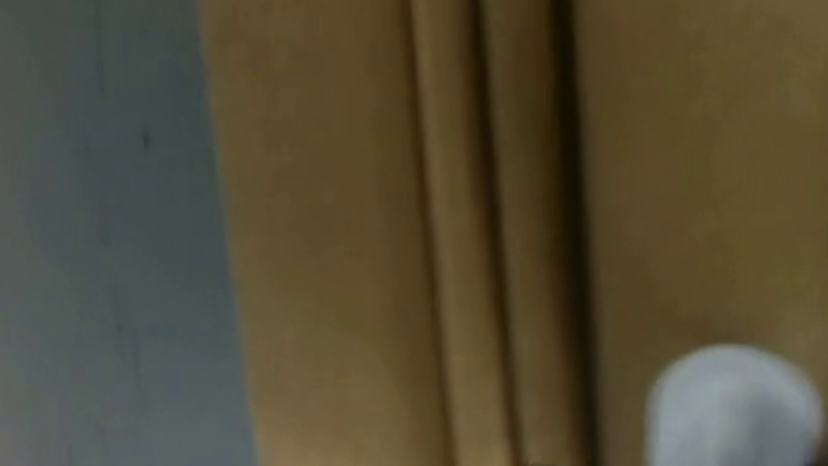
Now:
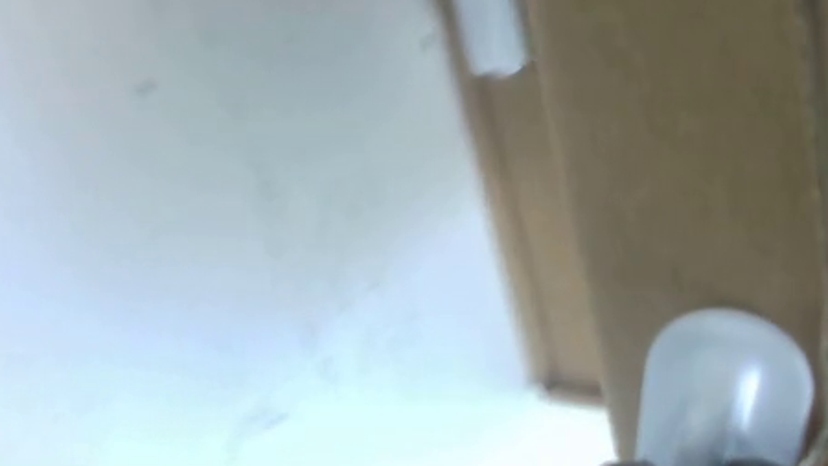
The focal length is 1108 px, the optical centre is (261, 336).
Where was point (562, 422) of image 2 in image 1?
out of view
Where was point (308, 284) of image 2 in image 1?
out of view
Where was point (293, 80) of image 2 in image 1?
out of view
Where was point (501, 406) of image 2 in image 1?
out of view
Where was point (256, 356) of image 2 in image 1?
out of view
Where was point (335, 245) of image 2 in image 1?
out of view
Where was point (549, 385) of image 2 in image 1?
out of view
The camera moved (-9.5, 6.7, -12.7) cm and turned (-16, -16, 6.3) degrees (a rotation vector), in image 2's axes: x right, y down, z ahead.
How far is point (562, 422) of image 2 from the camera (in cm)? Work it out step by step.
In image 1: out of view, so can't triangulate
Depth ≈ 41.3 cm
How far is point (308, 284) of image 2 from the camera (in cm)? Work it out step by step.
In image 1: out of view, so can't triangulate
Depth ≈ 30.7 cm
